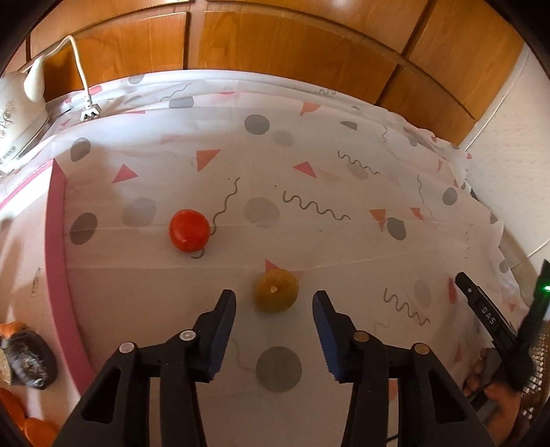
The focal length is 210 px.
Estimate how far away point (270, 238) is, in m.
0.164
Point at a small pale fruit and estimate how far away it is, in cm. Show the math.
Pixel: (275, 295)
Endpoints: (271, 312), (282, 269)
Apparent size = √((282 - 271)² + (312 - 269)²) = 44 px
True size ≈ 2.8 cm
Distance from the camera = focal length · true size / apparent size = 210 · 2.8 / 44 = 13.4 cm
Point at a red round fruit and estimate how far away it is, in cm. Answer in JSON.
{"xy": [189, 228], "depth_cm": 12.8}
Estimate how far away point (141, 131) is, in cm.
17.8
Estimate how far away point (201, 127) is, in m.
0.207
